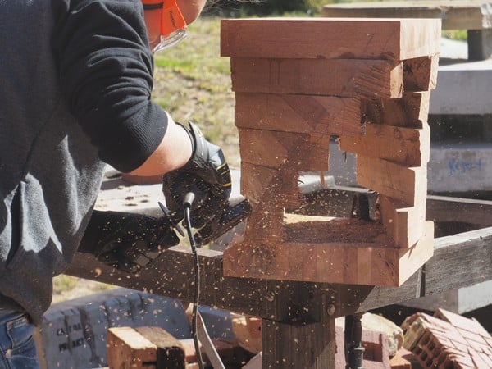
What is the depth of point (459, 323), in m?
3.627
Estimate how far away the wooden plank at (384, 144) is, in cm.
223.2
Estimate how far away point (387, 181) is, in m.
2.232
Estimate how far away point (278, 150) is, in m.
2.123
